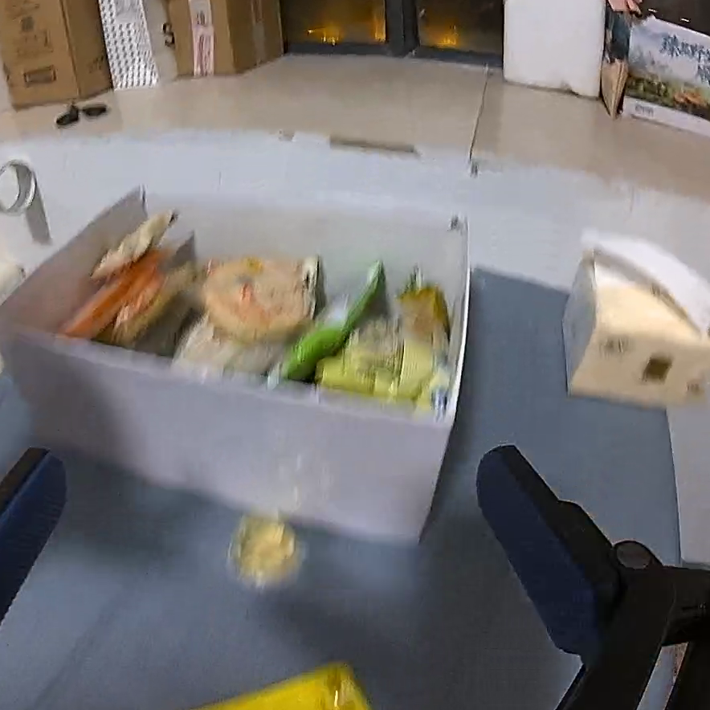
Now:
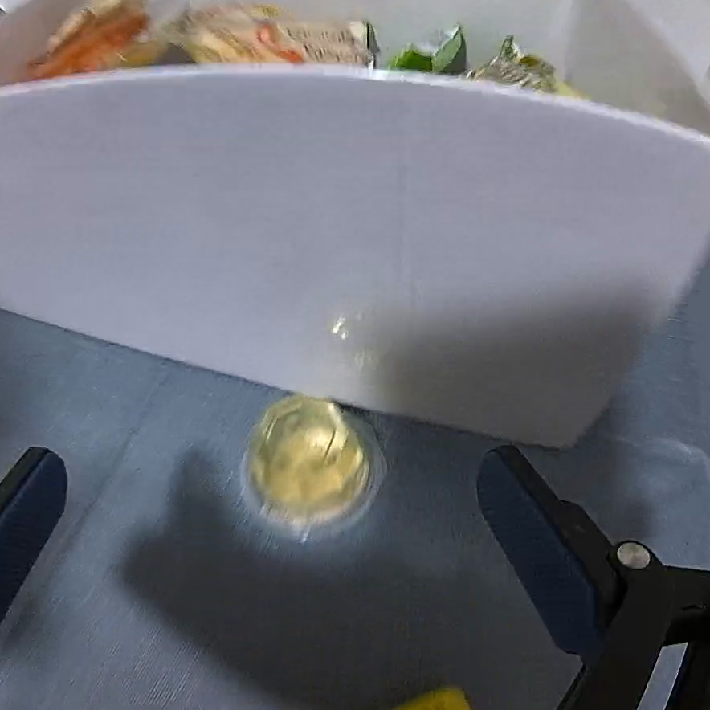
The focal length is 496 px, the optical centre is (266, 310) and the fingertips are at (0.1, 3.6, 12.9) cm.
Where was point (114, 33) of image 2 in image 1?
[143, 270]
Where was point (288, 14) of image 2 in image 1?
[264, 265]
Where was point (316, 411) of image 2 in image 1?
[269, 521]
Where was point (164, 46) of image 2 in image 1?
[180, 291]
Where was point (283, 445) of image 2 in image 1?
[252, 540]
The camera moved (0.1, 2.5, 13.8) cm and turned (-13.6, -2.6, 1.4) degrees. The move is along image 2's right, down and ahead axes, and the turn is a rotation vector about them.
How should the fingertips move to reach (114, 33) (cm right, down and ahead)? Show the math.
Match in image 1: (143, 270)
Lens distortion: too large to triangulate
Depth by eye ≈ 20.9 cm
Right of the camera ≈ -7.5 cm
Down from the camera ≈ -13.7 cm
Offset = (right, down, depth) - fingertips = (-7.5, -13.7, 20.9) - (0.1, 3.6, 12.9) = (-7.6, -17.3, 8.0) cm
Between the fingers? no
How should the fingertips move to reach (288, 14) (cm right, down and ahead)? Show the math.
Match in image 1: (264, 265)
Lens distortion: too large to triangulate
Depth by eye ≈ 25.2 cm
Right of the camera ≈ 1.3 cm
Down from the camera ≈ -17.3 cm
Offset = (right, down, depth) - fingertips = (1.3, -17.3, 25.2) - (0.1, 3.6, 12.9) = (1.2, -20.9, 12.3) cm
Between the fingers? no
